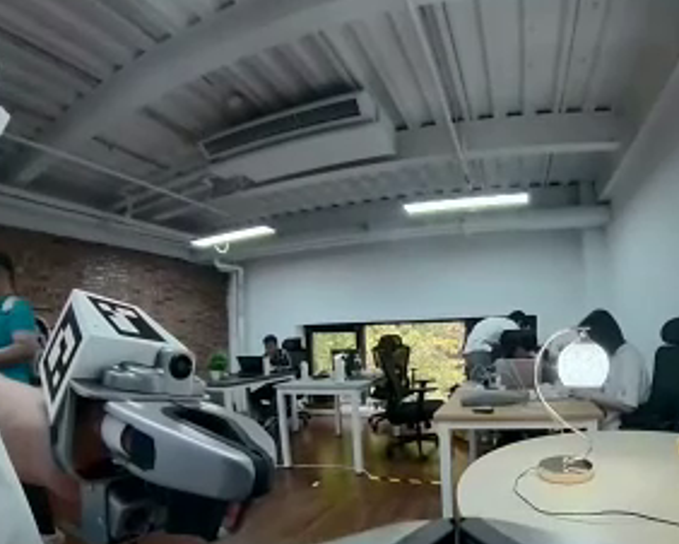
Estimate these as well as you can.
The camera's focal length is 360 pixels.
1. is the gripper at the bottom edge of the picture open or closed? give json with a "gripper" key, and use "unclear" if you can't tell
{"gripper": "unclear"}
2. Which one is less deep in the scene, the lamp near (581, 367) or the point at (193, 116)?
lamp near (581, 367)
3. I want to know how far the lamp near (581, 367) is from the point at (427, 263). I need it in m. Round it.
3.3
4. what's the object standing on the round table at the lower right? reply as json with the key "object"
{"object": "lamp"}
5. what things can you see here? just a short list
desks, office chairs, people, a table lamp, ceiling lights, a window, a grey device with black and white markers
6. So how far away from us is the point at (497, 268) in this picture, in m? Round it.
3.5
